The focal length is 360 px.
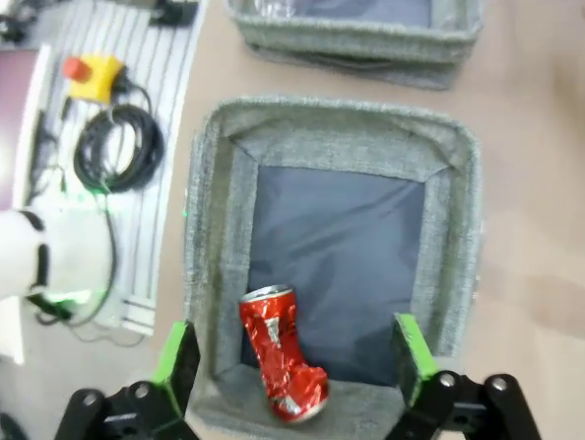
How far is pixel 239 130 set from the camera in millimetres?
314

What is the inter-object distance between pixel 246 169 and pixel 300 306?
0.14 m

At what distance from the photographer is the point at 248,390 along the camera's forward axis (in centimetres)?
33.1

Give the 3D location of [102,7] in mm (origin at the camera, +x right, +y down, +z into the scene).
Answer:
(-353, -404, 521)

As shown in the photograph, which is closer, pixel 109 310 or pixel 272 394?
pixel 272 394

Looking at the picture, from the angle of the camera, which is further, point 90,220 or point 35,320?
point 35,320

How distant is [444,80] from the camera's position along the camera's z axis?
12.57 inches

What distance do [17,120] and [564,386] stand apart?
0.93 meters

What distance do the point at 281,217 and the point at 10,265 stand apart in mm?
321

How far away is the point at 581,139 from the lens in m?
0.30

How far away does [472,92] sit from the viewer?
0.32m

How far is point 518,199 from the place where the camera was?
31.1 centimetres

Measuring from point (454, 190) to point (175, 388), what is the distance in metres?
0.27

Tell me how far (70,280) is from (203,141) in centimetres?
33.6

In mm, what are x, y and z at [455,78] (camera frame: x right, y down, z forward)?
(168, -146, 322)

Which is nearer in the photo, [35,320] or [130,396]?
[130,396]

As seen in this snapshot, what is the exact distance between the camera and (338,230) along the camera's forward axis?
1.089 ft

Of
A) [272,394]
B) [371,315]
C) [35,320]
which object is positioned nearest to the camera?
[272,394]

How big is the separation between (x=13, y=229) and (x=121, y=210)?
19.7cm

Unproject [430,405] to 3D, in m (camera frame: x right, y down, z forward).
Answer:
(0.038, 0.050, 0.083)

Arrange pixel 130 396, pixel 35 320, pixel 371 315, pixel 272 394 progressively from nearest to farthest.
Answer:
1. pixel 130 396
2. pixel 272 394
3. pixel 371 315
4. pixel 35 320

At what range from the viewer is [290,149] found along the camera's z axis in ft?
1.10

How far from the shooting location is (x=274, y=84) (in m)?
0.35
